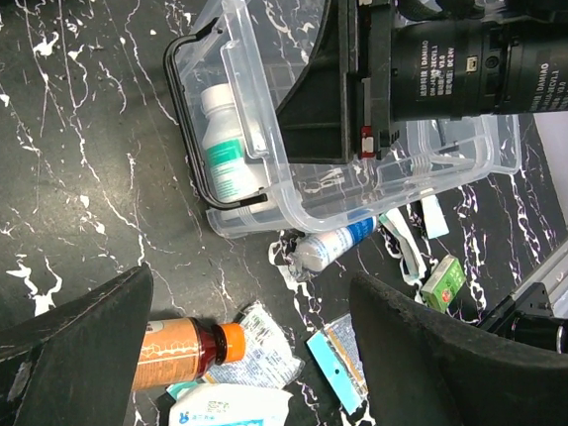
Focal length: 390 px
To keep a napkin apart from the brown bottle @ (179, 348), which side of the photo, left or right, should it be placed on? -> right
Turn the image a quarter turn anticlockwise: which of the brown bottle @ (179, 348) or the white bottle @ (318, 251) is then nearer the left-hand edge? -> the white bottle
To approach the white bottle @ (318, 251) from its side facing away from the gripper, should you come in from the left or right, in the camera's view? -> right
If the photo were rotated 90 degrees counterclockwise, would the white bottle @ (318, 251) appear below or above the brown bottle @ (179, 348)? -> above
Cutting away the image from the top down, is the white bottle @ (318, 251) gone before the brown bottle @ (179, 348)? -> yes
